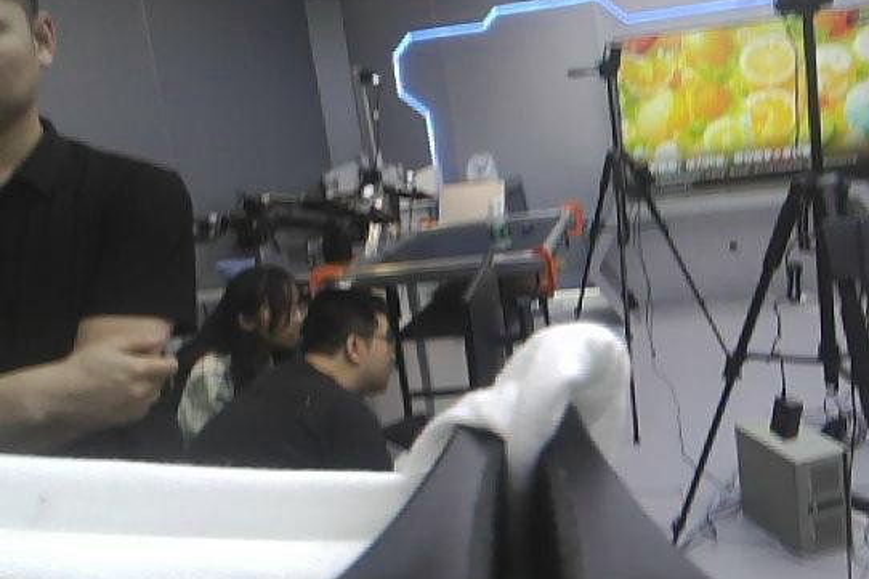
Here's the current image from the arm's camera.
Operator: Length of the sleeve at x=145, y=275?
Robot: I'd say 19.0 cm.
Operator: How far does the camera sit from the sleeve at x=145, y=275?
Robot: Maybe 95.0 cm.
